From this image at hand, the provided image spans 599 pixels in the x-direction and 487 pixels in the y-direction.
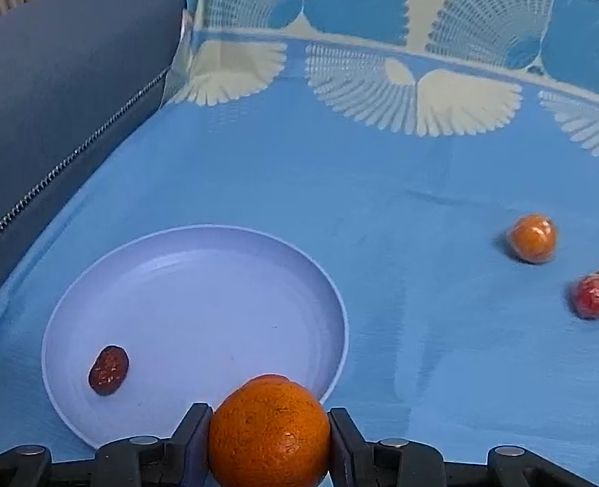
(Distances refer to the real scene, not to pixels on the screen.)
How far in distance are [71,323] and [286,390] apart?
0.855ft

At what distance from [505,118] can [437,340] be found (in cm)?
33.9

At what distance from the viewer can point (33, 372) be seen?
318 millimetres

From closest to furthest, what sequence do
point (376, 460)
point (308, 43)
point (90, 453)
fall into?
1. point (376, 460)
2. point (90, 453)
3. point (308, 43)

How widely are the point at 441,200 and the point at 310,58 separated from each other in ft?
0.977

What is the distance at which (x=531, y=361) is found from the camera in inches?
12.80

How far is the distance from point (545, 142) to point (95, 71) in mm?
483

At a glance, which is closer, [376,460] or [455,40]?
[376,460]

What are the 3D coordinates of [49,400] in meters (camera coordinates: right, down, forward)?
(-0.163, 0.100, 0.302)

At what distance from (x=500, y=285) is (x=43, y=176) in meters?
0.398

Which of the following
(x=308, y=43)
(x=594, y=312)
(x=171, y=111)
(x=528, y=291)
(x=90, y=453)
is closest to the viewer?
(x=90, y=453)

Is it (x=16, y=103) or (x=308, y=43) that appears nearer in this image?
(x=16, y=103)

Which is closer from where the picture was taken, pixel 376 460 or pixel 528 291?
pixel 376 460

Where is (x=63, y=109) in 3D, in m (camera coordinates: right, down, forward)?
(-0.219, -0.131, 0.445)

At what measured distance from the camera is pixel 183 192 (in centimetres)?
47.5

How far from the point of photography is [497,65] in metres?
0.608

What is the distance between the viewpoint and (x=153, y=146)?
528 mm

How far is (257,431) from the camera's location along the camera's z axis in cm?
11.8

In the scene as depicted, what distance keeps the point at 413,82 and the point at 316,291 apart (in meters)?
0.374

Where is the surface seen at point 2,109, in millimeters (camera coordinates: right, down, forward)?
(-244, -118, 375)

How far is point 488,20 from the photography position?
582 millimetres

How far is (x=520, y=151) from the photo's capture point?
51.6 centimetres

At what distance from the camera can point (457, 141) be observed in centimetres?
52.9
